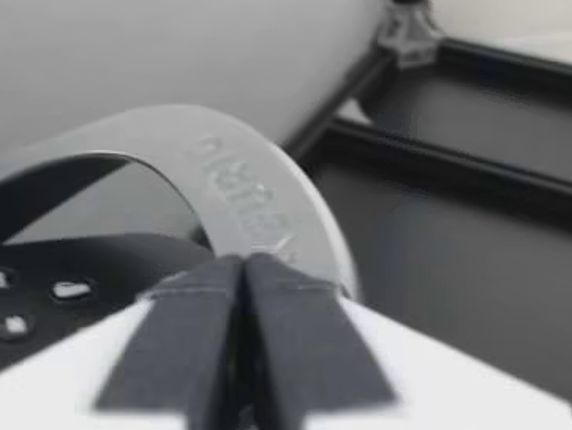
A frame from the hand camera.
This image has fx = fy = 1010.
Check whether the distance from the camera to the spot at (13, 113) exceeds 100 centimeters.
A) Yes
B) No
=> B)
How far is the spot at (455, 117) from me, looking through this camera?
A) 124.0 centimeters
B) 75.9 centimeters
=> B)
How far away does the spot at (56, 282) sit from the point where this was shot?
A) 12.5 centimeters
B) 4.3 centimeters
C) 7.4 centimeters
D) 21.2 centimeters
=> D)
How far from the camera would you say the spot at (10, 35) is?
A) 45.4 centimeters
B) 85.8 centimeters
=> A)
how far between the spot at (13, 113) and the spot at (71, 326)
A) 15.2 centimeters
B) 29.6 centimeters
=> B)
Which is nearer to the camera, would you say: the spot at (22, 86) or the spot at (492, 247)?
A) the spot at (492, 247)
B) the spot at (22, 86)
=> B)
